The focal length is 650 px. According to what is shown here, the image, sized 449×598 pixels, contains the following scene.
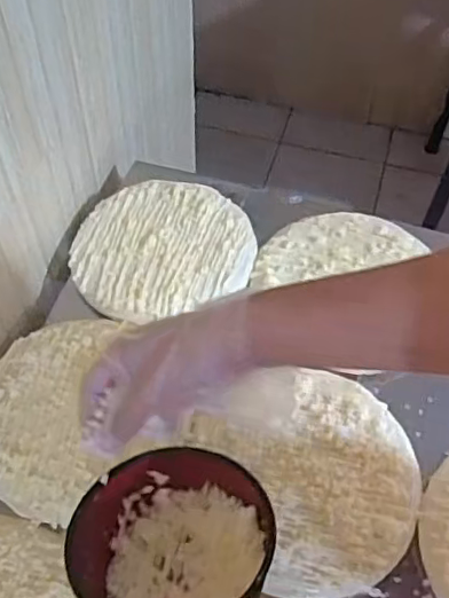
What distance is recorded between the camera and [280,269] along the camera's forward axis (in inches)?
27.92

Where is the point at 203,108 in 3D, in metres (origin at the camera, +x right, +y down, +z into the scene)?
(-0.065, -0.563, 1.902)

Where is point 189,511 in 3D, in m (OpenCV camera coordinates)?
(-0.028, 0.167, 0.509)

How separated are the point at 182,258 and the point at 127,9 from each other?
32.0cm

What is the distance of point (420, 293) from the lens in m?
0.390

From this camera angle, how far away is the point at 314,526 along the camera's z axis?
0.554 m

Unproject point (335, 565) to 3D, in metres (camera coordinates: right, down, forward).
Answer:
(0.090, 0.219, 0.539)

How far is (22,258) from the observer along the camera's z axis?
0.673 m

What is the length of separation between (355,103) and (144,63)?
1190mm

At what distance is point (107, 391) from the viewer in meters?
0.466

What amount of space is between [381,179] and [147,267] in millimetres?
1348

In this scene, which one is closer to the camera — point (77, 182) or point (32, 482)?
point (32, 482)

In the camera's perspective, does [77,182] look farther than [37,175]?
Yes

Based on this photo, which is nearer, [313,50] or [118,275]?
[118,275]

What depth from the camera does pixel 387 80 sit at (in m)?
1.894

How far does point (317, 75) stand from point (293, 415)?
1.496 meters

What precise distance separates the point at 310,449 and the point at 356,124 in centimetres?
157.6

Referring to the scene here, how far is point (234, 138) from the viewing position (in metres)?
1.900

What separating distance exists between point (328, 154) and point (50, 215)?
52.93 inches

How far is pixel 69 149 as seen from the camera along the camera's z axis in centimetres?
71.9

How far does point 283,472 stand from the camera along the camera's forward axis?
1.900 feet

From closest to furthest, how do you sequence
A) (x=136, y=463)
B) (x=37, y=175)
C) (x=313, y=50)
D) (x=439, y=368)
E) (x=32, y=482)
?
1. (x=439, y=368)
2. (x=136, y=463)
3. (x=32, y=482)
4. (x=37, y=175)
5. (x=313, y=50)

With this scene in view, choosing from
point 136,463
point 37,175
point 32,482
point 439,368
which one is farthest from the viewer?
point 37,175
